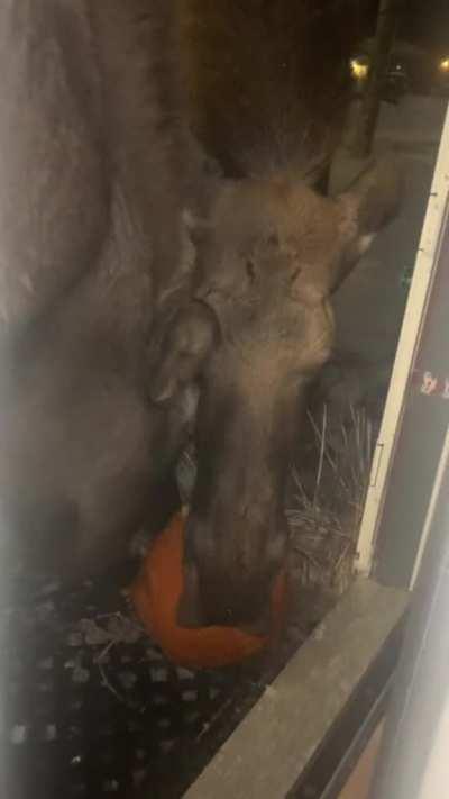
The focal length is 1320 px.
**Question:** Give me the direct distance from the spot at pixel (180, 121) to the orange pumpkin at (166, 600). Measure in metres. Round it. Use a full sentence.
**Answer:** From the spot at pixel (180, 121) to the orange pumpkin at (166, 600) it is 0.94 metres.

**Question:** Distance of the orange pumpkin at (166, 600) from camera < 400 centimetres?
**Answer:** yes

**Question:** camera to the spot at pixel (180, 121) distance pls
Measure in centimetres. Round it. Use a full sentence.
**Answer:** The spot at pixel (180, 121) lies at roughly 231 centimetres from the camera.

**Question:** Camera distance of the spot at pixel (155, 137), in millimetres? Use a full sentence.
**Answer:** Seen from the camera, the spot at pixel (155, 137) lies at a depth of 2281 millimetres.

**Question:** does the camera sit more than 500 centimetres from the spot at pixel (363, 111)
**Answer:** no

